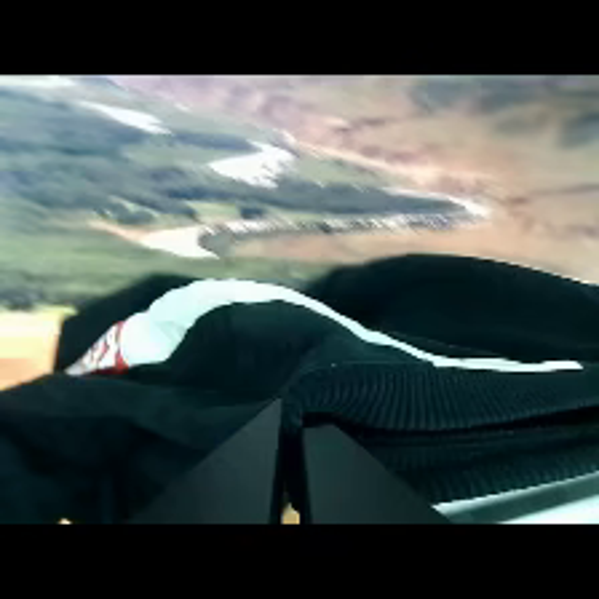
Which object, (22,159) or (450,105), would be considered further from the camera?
(450,105)

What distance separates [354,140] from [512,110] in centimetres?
24.8

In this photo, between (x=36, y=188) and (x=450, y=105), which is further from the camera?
(x=450, y=105)

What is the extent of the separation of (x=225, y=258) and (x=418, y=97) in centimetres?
32.5

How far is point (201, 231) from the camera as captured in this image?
0.61 meters

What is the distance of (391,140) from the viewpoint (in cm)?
72.8

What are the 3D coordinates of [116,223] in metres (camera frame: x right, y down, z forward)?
(-0.147, -0.079, 0.579)

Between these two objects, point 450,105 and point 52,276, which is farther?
point 450,105

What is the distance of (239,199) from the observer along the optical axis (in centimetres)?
63.5

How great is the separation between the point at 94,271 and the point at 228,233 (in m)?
0.13

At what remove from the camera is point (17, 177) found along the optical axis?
551 mm

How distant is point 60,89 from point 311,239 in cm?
27.5

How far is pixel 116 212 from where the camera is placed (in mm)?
581

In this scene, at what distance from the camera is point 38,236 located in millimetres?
549

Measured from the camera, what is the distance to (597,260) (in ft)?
2.73

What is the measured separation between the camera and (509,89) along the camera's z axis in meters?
0.82

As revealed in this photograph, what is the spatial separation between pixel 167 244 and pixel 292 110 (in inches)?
8.24

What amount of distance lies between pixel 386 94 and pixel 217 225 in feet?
0.89

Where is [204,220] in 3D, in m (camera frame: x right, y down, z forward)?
(-0.072, -0.087, 0.615)

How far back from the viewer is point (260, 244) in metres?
0.64

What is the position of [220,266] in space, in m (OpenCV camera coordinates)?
(-0.056, -0.043, 0.613)
